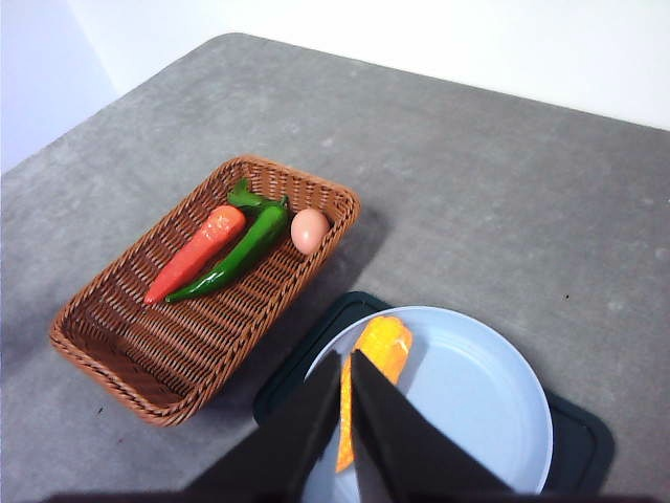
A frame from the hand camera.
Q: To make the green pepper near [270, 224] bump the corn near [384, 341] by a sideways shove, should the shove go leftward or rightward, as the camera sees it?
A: Rightward.
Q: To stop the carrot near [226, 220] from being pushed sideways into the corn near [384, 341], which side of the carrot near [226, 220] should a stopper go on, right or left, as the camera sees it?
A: Right.
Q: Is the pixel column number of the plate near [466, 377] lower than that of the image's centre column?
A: No.
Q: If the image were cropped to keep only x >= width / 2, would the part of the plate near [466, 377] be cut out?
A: No.
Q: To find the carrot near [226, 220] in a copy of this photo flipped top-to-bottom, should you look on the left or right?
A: Left.
